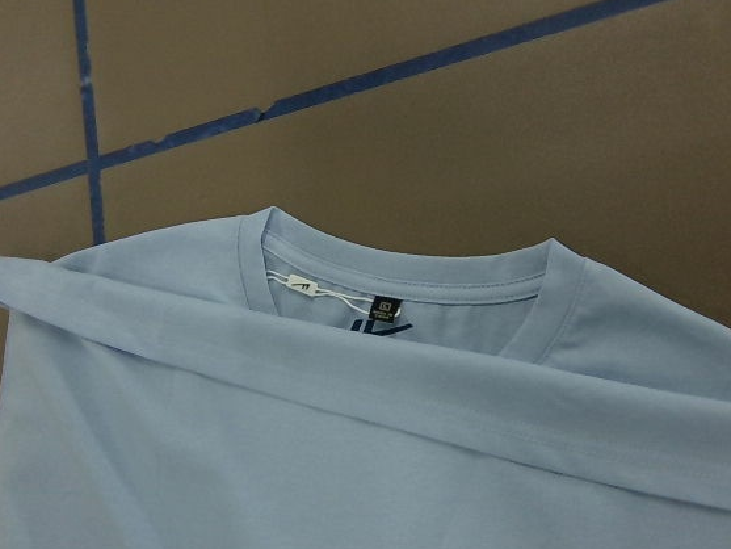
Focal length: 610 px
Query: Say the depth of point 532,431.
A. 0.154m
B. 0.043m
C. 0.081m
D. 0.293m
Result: D
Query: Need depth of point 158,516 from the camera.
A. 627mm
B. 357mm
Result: B
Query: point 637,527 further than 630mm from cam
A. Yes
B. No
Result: B
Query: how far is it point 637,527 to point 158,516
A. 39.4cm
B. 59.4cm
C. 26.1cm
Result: C
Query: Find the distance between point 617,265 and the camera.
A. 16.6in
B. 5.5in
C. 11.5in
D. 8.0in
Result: C
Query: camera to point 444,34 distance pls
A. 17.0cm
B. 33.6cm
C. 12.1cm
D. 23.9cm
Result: B
